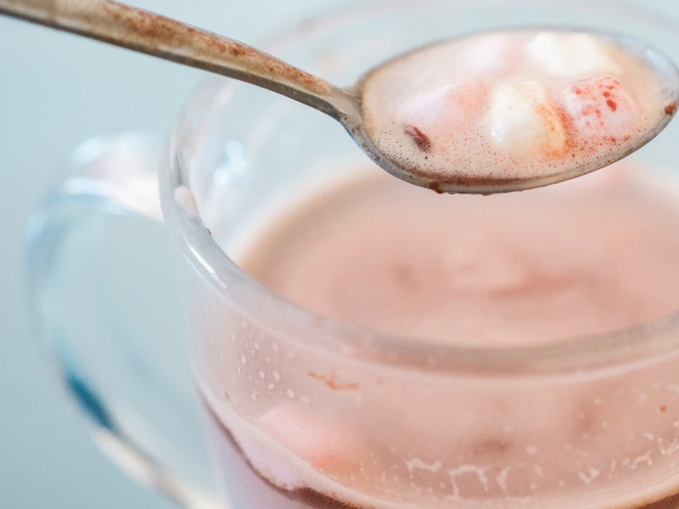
Okay, the surface at (654, 257) versus the glass rim: which one's closer to the camera?
The glass rim.
Along the viewing direction, how far away is the white marshmallow at (572, 54) in m?
About 0.220 m.
Measure how far the clear glass mug handle at (117, 321) and the white marshmallow at (572, 54) are from each other. Give it in m.
About 0.080 m.
Depth difference? the surface at (80, 105) vs. the surface at (286, 211). Give it in m.
About 0.052 m.
What's the distance to the surface at (317, 34) from the camera position in m?
About 0.231 m.
Depth of the clear glass mug handle at (117, 321) from the viewer in m?
About 0.243 m.
